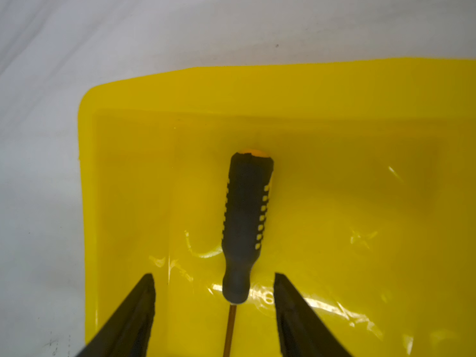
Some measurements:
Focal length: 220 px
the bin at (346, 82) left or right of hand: right
